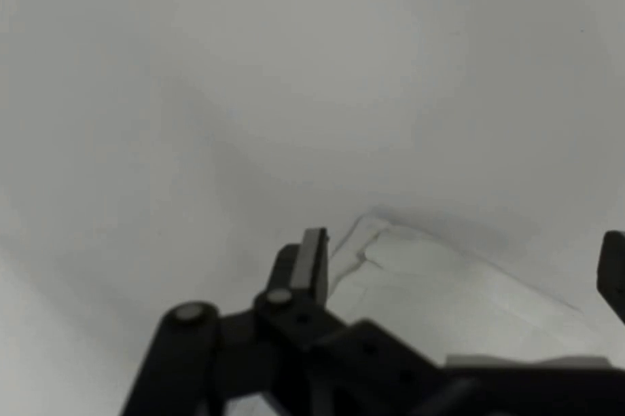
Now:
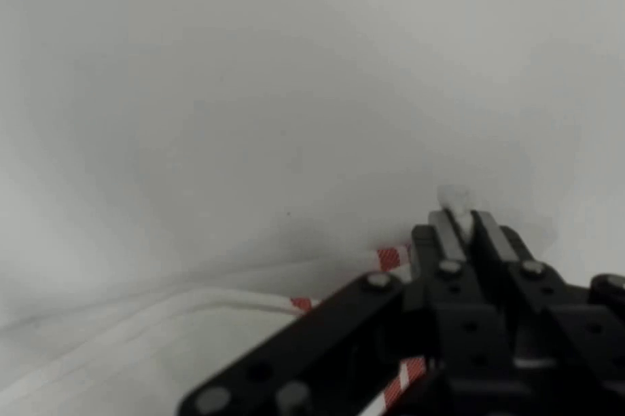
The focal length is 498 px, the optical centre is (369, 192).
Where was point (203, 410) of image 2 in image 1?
on the gripper
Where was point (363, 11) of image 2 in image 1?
[414, 144]
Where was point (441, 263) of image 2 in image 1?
on the gripper
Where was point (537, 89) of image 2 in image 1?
[612, 191]
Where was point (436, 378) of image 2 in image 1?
on the gripper
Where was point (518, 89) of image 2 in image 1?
[590, 195]
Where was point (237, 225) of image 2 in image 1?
hidden
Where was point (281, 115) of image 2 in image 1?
[338, 256]
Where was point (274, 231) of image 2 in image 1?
hidden
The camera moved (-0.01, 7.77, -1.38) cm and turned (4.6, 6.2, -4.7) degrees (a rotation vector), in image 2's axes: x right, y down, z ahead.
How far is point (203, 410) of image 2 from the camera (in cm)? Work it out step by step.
Same point in image 1: it moves with the camera, so can't triangulate
Depth by eye ≈ 8.1 cm
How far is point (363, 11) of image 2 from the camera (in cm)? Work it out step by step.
Same point in image 1: (414, 144)
Lens distortion: small
Without the rotation = (414, 144) rotated by (-4.6, -6.2, 4.7) degrees = (362, 186)
Shift in y = 186 − 11 = 175 px
Pixels from centre = 186 − 192 = -6 px
Depth = (focal length × move down − pixels from centre × move ahead) ÷ shift = (498 × 7.77 − (-6) × (-1.38)) ÷ 175 = (3869.46 − 8.28) ÷ 175 = 3861.18 ÷ 175 = 22.1 cm
